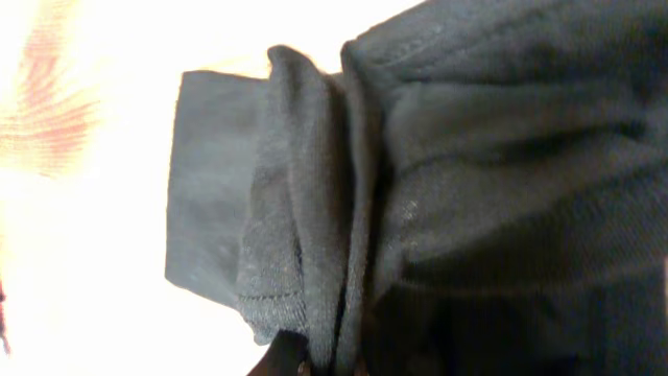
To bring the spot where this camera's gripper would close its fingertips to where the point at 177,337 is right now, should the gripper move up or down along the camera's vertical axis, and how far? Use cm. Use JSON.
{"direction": "down", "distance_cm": 10.6}

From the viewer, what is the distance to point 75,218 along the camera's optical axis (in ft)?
1.170

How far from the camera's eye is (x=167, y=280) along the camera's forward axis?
0.293 m

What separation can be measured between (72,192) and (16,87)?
0.140 m

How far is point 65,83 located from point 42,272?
23.2 centimetres

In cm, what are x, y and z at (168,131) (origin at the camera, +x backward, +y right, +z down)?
(-28.2, -13.6, -4.6)

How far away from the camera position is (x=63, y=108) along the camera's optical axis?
1.116 ft

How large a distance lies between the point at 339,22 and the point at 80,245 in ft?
1.160

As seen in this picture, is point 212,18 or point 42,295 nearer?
point 212,18

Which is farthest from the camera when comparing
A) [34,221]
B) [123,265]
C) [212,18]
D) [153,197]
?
[34,221]

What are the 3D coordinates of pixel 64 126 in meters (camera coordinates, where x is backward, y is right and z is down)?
(-0.344, -0.274, -0.061)

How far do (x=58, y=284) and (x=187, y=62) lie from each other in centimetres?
31.9

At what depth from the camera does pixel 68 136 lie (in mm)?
343

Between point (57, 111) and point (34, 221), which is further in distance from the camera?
point (34, 221)

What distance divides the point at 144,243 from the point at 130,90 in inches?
5.49

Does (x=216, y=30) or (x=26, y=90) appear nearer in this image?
(x=216, y=30)

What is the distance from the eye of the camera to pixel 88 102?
0.323 meters

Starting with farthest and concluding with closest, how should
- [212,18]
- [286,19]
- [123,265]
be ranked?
1. [123,265]
2. [212,18]
3. [286,19]

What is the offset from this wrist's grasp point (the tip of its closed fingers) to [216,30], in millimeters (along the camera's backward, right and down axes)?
(-155, -85, -150)

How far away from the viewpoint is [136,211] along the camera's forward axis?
31.4cm

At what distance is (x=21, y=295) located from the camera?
1.418 feet

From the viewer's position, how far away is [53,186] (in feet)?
1.202

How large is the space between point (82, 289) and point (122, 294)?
0.228ft

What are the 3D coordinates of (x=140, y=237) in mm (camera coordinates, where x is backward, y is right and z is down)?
(-317, -179, 48)

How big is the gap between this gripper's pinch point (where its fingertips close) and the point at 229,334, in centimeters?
22.8

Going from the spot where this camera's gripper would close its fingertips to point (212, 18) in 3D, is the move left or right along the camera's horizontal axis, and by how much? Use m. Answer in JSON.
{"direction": "left", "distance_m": 0.088}

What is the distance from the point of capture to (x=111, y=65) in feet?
0.991
